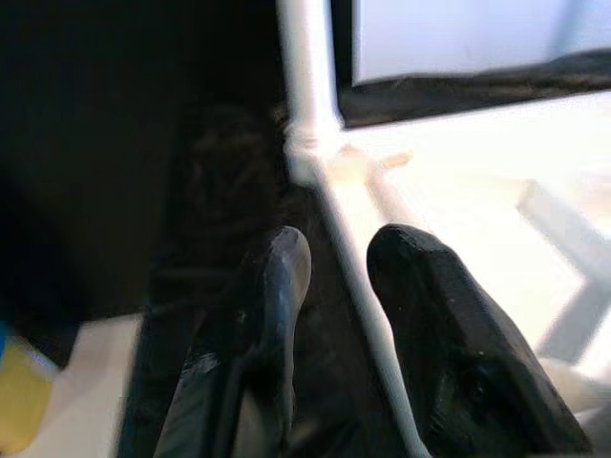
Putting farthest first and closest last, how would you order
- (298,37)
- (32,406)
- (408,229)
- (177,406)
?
1. (32,406)
2. (298,37)
3. (408,229)
4. (177,406)

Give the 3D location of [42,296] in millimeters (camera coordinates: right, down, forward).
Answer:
(-574, 145, 830)

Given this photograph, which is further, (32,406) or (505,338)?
(32,406)

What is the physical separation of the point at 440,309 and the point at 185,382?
0.043 m

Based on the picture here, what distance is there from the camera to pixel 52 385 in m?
0.885

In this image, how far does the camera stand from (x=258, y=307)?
0.067 m

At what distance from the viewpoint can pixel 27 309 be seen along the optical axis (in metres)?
0.820

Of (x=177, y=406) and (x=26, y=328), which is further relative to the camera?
(x=26, y=328)

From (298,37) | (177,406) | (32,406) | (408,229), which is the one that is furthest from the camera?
(32,406)

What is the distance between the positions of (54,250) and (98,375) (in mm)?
309

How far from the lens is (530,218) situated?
0.919 feet

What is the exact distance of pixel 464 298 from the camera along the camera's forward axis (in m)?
0.065

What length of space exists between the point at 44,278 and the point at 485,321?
972 millimetres

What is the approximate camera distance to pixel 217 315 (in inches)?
2.71

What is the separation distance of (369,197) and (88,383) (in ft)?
2.909

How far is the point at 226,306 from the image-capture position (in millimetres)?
70

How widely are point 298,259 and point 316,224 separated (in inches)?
8.31

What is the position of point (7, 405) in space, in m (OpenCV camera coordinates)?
(-0.602, 0.353, 0.771)

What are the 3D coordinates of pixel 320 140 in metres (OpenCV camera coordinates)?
(0.010, -0.078, 0.344)

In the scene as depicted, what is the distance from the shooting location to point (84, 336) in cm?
95.4

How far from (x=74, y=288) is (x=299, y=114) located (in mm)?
733

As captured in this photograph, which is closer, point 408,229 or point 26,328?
point 408,229

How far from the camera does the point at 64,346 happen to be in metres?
0.885
